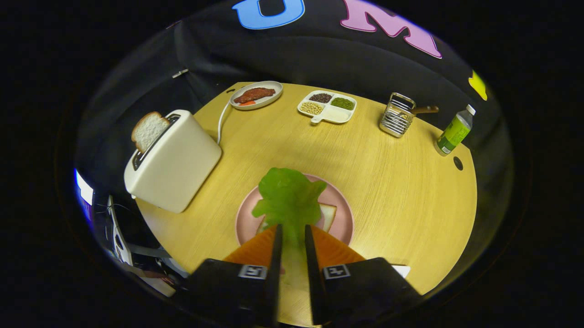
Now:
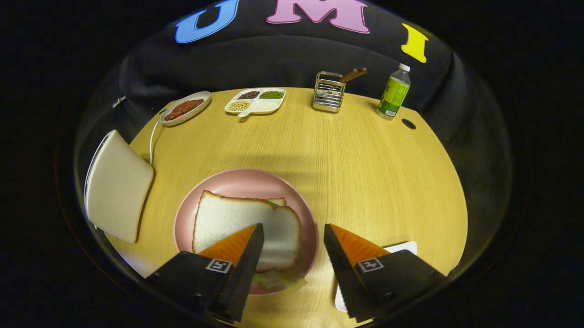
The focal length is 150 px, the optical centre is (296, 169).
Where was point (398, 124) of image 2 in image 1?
[449, 161]
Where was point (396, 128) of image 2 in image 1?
[445, 166]
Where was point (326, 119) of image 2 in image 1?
[388, 143]
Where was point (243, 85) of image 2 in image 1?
[315, 83]
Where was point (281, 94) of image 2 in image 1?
[352, 105]
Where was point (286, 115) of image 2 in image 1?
[354, 129]
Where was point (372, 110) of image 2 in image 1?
[431, 142]
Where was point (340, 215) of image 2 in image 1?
[371, 231]
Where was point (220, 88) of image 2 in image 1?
[292, 81]
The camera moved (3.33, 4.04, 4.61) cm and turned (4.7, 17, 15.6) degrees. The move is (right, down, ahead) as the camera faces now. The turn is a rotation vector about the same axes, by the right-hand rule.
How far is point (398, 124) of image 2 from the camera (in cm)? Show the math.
Match in image 1: (449, 161)
Lens distortion: too large to triangulate
Estimated depth ≈ 34.7 cm
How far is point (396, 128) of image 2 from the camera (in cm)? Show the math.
Match in image 1: (445, 166)
Lens distortion: too large to triangulate
Estimated depth ≈ 33.1 cm
